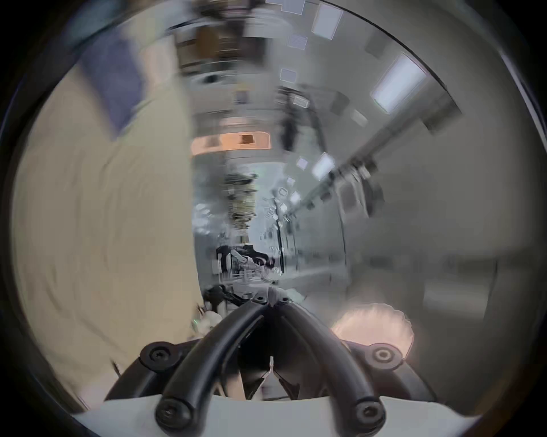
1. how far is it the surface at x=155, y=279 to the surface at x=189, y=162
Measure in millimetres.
Looks like 838 millimetres.
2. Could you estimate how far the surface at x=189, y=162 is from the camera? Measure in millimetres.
Approximately 1029 millimetres.
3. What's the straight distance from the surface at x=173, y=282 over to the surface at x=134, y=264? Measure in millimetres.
~354 millimetres
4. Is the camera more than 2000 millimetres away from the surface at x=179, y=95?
no
